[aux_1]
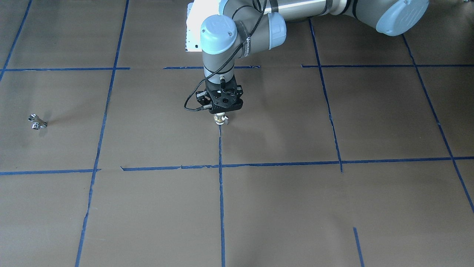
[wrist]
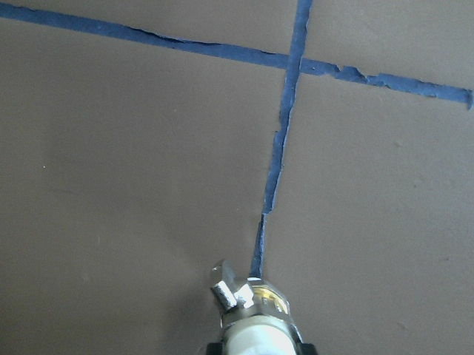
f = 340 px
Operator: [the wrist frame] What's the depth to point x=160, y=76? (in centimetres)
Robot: 23.7 centimeters
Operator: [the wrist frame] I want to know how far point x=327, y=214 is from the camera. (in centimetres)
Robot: 24.0 centimeters
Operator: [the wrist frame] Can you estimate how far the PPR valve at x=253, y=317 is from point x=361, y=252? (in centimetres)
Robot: 10.2 centimeters
